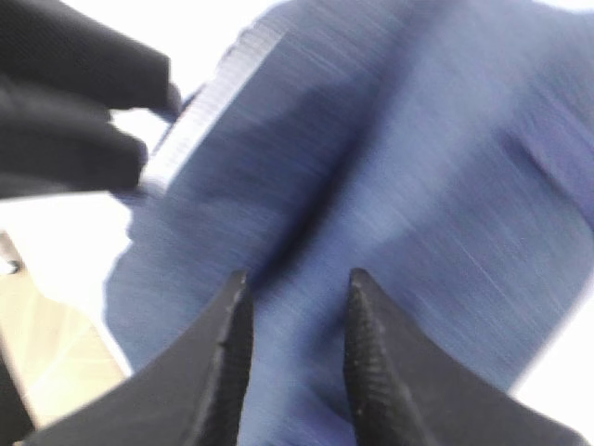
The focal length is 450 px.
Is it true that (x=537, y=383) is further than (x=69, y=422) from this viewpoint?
Yes

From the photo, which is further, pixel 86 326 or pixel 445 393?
pixel 86 326

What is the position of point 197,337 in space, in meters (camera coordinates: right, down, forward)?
(-0.019, 0.024, 0.085)

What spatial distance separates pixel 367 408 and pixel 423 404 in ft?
0.103

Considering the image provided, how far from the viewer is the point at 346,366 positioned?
114mm

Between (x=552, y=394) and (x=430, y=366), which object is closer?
(x=430, y=366)

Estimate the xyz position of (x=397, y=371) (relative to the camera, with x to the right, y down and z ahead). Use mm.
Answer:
(16, 27, 74)

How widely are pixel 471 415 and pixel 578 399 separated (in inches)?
7.06

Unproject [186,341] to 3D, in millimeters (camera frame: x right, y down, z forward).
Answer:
(-21, 25, 83)

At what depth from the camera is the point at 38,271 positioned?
445 mm

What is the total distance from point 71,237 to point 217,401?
416 millimetres

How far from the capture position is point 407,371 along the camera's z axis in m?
0.074

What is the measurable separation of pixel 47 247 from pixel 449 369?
18.22 inches

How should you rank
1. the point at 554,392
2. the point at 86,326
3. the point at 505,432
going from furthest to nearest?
the point at 86,326 > the point at 554,392 > the point at 505,432

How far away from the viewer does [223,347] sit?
83 mm

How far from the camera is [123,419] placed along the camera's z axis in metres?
0.061

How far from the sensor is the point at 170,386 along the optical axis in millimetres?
69

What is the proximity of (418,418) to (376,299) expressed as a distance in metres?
0.039

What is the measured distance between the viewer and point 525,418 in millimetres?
61

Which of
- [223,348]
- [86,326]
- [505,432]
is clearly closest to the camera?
[505,432]

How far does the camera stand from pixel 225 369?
8.5cm

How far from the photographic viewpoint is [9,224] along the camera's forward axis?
19.19 inches
